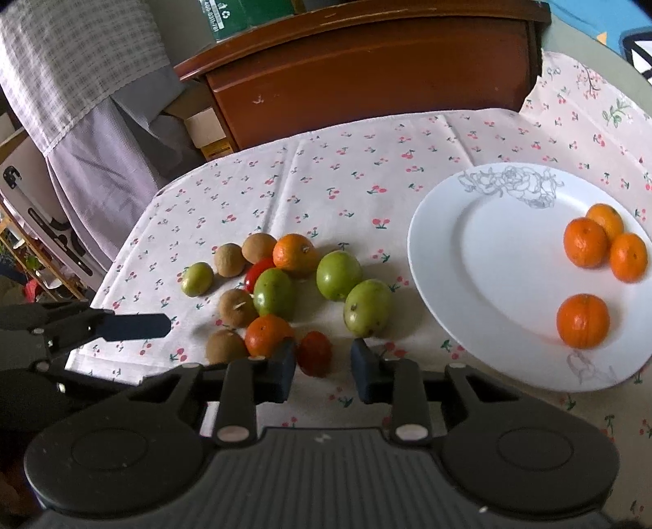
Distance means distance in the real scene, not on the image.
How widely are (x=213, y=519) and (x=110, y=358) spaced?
266 millimetres

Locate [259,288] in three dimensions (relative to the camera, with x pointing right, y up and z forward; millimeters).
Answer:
(-41, -10, 199)

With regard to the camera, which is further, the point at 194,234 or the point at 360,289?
the point at 194,234

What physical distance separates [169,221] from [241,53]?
0.24 meters

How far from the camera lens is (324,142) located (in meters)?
0.36

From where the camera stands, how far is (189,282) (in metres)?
0.24

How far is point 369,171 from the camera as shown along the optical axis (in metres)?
0.29

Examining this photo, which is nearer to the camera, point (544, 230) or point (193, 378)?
point (193, 378)

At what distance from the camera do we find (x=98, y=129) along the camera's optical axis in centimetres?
43.1

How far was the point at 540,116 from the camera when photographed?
273 millimetres

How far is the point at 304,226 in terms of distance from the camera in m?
0.27

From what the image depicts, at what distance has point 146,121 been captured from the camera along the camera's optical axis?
1.526ft

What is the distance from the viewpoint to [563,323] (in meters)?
0.12

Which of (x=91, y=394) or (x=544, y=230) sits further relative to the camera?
(x=544, y=230)

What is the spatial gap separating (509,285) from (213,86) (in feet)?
1.40

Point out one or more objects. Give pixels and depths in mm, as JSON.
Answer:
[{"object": "white plate", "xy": [481, 261], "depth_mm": 184}, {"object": "orange", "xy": [267, 335], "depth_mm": 172}, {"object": "small red tomato", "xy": [315, 352], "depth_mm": 161}]

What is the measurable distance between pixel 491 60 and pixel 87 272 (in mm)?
1043

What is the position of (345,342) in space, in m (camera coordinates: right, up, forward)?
(0.014, -0.042, 0.180)
